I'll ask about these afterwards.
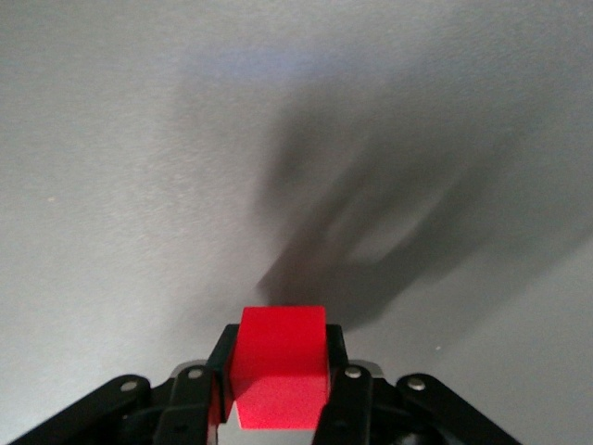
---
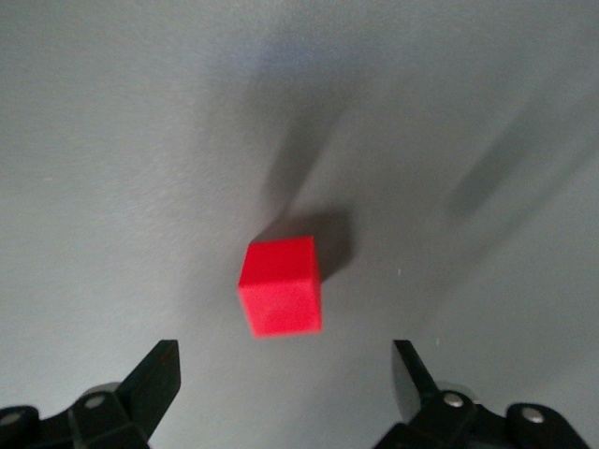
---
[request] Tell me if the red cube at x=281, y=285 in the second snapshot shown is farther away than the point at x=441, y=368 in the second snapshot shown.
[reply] no
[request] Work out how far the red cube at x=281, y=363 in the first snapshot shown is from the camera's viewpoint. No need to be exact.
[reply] 0.13 m
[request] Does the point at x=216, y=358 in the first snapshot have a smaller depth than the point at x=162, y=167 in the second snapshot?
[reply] yes
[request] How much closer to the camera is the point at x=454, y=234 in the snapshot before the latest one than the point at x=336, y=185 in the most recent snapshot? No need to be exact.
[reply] 0.04 m
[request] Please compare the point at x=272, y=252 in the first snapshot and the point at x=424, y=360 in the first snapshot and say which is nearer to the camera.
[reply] the point at x=272, y=252 in the first snapshot
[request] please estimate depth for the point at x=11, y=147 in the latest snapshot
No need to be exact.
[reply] 0.17 m
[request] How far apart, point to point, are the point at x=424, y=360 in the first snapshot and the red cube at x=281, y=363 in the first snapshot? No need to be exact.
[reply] 0.09 m
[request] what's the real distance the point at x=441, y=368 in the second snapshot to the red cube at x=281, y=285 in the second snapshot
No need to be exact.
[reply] 0.15 m
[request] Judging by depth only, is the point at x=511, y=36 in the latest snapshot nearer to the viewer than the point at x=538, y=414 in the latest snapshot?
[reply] no
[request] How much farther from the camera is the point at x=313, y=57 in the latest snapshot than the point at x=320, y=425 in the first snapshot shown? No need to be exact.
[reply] 0.06 m
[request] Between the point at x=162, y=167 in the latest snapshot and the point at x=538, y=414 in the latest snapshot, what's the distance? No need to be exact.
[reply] 0.17 m
